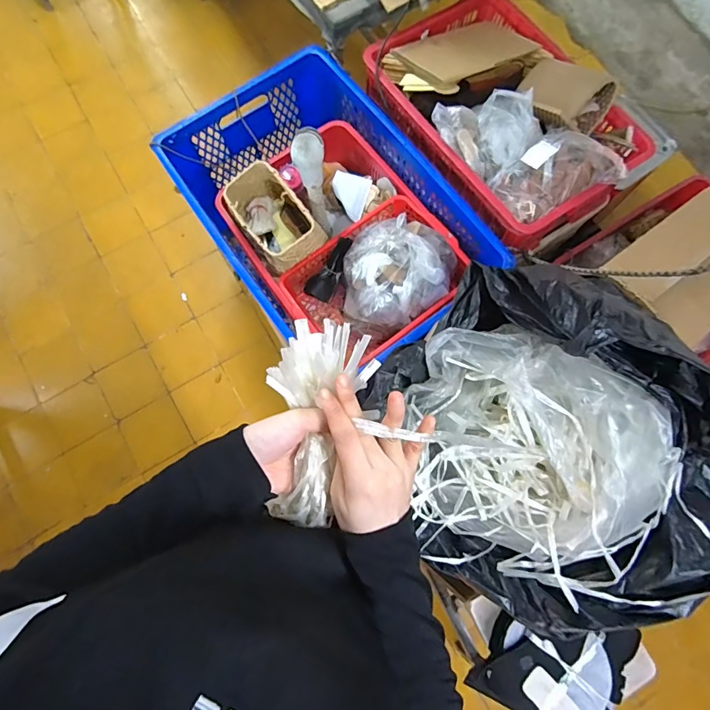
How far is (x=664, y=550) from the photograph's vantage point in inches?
23.89

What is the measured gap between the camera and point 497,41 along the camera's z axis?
3.481 ft

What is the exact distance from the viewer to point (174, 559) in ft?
0.973

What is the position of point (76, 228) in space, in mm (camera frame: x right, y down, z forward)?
(-1028, -466, 1571)

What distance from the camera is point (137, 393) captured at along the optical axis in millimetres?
1494

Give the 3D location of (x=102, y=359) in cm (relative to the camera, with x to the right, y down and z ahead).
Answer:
(-88.3, 1.5, 149.7)

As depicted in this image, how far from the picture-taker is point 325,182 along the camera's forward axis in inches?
46.69

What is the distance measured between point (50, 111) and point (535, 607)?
2.186 m

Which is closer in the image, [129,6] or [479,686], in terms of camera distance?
[479,686]

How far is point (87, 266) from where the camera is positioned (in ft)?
5.125

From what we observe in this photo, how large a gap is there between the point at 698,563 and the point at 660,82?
1928 millimetres

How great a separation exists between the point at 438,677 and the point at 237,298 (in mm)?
1397

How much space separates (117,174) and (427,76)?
123.1 centimetres

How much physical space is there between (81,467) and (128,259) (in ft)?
2.440

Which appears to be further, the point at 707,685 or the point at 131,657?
the point at 707,685

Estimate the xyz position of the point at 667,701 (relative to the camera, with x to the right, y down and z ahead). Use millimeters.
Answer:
(979, 1085, 1374)

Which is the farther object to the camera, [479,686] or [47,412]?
[47,412]

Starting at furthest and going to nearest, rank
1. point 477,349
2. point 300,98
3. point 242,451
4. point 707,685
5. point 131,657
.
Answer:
point 707,685 > point 300,98 > point 477,349 > point 242,451 > point 131,657

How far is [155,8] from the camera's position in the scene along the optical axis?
178.4cm

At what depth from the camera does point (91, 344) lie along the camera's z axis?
4.932ft

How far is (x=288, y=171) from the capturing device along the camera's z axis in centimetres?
114.6

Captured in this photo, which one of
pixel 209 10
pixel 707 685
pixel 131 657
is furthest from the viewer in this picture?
pixel 209 10

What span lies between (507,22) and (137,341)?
4.814 ft
